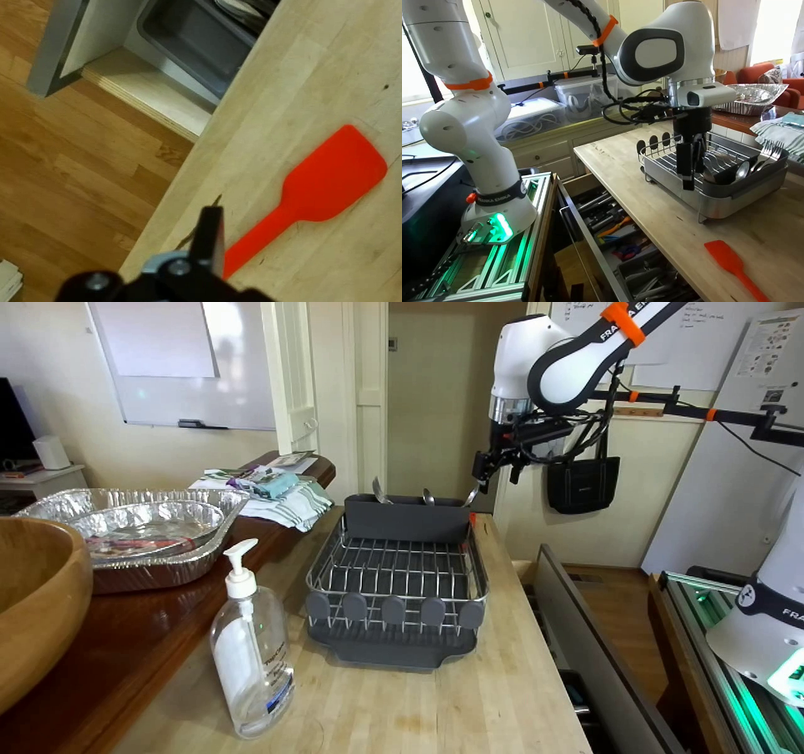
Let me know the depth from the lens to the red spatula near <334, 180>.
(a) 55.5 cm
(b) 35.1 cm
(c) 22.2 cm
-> (b)
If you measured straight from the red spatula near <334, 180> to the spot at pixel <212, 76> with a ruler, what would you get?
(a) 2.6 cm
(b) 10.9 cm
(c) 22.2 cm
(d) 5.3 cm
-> (c)
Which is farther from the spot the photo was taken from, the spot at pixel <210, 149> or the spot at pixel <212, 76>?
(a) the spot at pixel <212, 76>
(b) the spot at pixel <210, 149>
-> (a)
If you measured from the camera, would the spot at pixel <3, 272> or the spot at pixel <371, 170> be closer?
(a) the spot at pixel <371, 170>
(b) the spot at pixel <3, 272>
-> (a)
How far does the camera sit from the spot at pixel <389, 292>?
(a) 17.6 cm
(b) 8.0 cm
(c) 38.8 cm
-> (c)
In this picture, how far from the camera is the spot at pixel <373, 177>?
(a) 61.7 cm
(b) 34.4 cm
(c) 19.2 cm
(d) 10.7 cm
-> (b)
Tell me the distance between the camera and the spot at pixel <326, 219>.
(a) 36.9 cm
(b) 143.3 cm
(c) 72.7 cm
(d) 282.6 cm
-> (a)
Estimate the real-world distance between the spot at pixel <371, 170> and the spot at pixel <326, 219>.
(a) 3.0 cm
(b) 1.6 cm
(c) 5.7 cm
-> (c)
